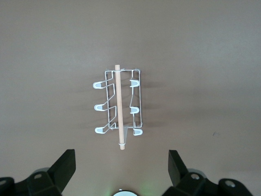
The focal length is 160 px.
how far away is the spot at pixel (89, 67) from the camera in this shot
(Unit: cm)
Roughly 61.0 cm.
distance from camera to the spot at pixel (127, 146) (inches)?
Its depth is about 26.1 in.
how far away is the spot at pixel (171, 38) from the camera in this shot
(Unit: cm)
58.1 cm, roughly.
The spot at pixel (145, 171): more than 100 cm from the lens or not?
No
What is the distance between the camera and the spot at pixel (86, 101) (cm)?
It's 63.4 cm away.
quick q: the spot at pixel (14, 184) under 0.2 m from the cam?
Yes
